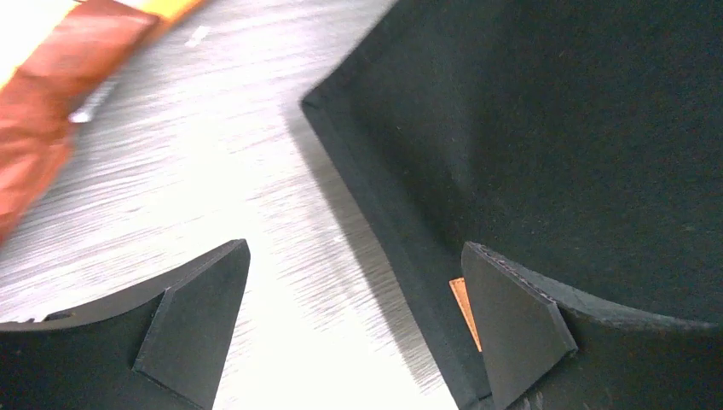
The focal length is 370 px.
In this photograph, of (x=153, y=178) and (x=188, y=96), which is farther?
(x=188, y=96)

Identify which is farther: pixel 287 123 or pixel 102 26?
pixel 287 123

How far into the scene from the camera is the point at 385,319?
0.296 m

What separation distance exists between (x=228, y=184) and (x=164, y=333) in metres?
0.210

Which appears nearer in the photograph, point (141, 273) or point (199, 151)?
point (141, 273)

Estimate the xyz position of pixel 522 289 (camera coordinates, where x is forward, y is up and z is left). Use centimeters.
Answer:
(9.7, -2.2, -4.2)

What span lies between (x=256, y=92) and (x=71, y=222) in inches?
6.41

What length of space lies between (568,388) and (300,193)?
24.7cm

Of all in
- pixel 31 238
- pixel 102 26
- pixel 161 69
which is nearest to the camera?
pixel 102 26

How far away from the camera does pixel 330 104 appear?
0.894 ft

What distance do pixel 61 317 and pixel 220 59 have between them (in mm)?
278

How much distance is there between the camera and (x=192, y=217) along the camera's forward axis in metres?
0.269

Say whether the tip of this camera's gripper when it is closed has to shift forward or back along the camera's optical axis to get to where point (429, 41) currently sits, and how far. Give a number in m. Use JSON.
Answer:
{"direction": "forward", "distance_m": 0.053}

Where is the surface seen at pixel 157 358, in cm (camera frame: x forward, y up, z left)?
(8.4, -3.5, 4.7)

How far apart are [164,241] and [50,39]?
0.437 ft

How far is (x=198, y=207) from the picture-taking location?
0.273m

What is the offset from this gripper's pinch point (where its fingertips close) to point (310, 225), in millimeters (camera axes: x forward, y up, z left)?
(147, 3, 38)

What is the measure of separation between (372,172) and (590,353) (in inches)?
8.14

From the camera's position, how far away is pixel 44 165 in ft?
0.690

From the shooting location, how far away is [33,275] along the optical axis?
23.2cm

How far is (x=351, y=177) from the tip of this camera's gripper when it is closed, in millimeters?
126

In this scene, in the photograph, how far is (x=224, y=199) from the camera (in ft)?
0.917

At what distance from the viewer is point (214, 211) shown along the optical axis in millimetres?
275

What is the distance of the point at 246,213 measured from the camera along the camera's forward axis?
0.925ft

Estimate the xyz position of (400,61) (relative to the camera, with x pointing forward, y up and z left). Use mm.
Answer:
(220, 87, -23)

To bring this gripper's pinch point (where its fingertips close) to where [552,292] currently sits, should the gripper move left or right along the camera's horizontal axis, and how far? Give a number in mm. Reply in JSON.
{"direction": "right", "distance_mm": 51}

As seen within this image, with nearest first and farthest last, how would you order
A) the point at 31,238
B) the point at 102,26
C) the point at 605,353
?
the point at 605,353, the point at 102,26, the point at 31,238
